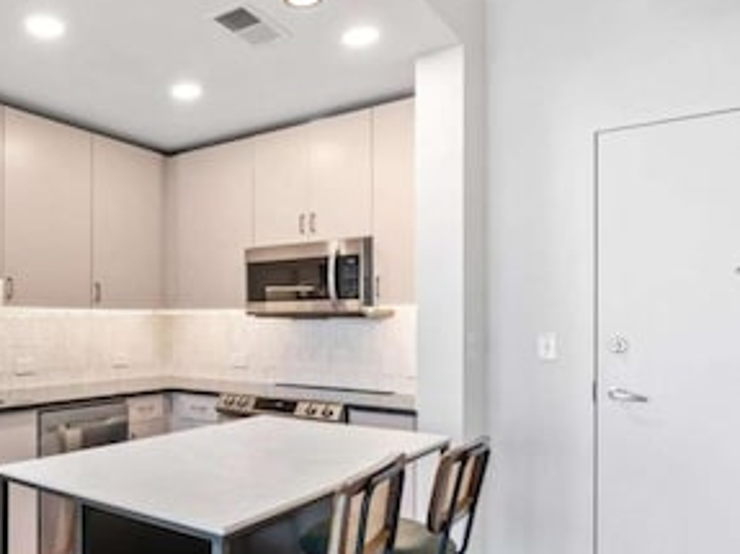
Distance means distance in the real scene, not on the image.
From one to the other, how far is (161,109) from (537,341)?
7.50 feet

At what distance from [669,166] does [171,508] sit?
8.15ft

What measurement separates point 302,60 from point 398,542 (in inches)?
84.6

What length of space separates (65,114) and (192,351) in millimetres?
1828

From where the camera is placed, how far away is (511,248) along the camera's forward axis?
10.8 feet

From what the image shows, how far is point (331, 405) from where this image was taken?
10.6 ft

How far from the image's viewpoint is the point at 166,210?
4.35 metres

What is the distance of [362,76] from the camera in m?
3.42

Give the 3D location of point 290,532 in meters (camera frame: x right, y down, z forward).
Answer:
(-0.28, 0.90, 2.23)

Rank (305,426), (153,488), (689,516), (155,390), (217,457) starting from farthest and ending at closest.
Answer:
1. (155,390)
2. (689,516)
3. (305,426)
4. (217,457)
5. (153,488)

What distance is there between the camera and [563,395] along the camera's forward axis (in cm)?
313

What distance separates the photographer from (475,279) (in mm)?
3155

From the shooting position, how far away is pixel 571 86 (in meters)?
3.23

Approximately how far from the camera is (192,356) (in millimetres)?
4526

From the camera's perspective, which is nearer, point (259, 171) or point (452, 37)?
point (452, 37)

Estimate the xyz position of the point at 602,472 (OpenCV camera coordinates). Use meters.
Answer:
(0.92, 0.84, 3.04)

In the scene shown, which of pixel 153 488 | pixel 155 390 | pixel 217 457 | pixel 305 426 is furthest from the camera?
pixel 155 390

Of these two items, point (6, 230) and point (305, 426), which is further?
point (6, 230)

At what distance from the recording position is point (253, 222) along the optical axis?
3991 mm

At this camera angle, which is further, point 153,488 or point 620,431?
point 620,431

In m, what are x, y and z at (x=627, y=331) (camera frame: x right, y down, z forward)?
(0.99, 0.24, 3.05)

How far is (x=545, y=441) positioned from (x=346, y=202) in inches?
61.5

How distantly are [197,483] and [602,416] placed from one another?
2044mm
